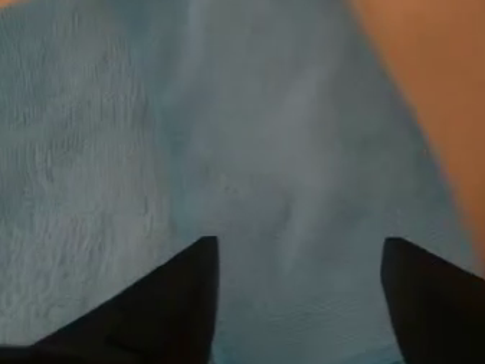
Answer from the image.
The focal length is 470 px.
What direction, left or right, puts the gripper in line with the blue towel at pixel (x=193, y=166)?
left
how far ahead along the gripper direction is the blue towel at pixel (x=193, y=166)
8.3 centimetres
